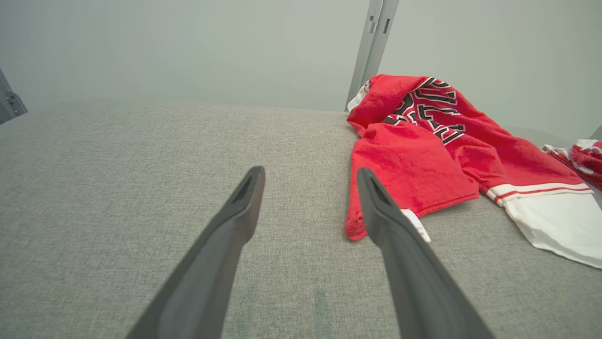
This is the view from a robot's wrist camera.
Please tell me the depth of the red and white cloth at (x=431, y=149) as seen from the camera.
0.246 m

